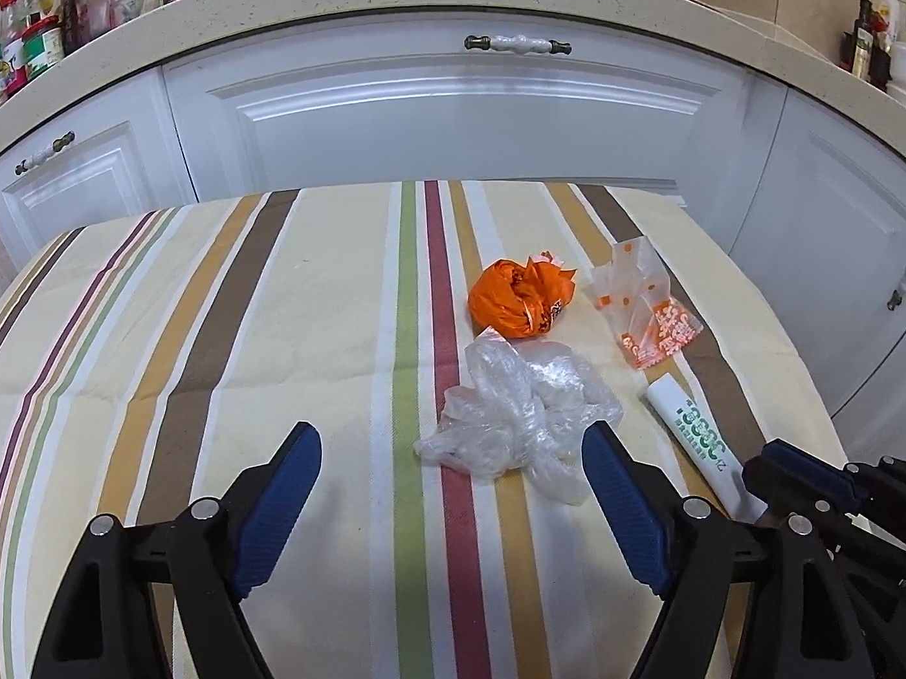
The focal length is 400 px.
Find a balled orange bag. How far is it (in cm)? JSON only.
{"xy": [514, 299], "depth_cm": 19.1}
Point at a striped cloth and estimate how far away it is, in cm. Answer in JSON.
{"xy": [428, 606], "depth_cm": 12.0}
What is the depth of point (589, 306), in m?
0.23
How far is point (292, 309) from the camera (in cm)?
22.7
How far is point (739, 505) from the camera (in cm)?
13.6
